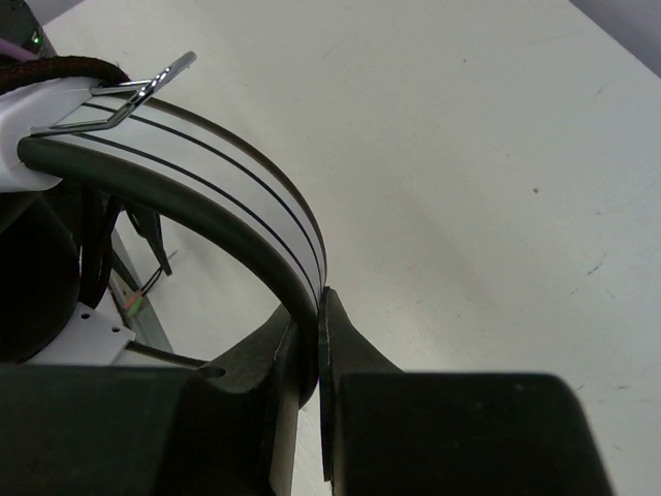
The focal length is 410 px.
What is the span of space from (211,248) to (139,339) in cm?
14.6

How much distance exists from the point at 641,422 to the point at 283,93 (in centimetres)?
58.3

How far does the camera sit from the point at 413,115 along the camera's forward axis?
0.54 meters

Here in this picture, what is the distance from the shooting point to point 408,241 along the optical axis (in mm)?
495

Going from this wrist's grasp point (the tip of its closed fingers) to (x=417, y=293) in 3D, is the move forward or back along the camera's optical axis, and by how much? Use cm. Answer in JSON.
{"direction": "forward", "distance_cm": 32.7}

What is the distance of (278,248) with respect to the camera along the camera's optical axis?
104 mm

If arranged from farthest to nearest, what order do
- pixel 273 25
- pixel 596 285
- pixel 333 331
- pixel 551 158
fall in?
pixel 273 25, pixel 551 158, pixel 596 285, pixel 333 331

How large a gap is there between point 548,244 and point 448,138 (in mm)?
180

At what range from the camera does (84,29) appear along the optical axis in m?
0.68

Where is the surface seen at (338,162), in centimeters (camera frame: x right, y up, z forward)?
(1.0, 12.1, 53.7)

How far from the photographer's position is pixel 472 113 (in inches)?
20.77

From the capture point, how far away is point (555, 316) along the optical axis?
0.45m

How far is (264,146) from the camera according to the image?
0.56 meters

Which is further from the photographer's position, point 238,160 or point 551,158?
point 551,158

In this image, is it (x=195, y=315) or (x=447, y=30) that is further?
(x=447, y=30)

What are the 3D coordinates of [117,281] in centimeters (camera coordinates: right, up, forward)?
(-28.5, -3.7, 53.6)

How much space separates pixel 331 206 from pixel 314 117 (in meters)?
0.14

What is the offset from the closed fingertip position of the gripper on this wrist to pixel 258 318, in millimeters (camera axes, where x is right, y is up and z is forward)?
(-82, -63, 348)

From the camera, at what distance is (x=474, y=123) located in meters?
0.52

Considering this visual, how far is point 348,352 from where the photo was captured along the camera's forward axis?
0.09 meters

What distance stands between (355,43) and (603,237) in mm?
418

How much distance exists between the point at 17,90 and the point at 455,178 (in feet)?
1.56

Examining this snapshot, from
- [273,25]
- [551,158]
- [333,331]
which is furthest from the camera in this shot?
[273,25]

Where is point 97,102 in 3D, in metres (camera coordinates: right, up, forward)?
(-0.061, 0.039, 0.104)

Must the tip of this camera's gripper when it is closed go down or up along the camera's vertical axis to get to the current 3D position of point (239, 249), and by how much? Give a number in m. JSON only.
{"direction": "up", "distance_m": 0.018}

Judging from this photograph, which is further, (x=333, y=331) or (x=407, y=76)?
(x=407, y=76)

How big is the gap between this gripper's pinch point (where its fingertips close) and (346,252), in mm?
355
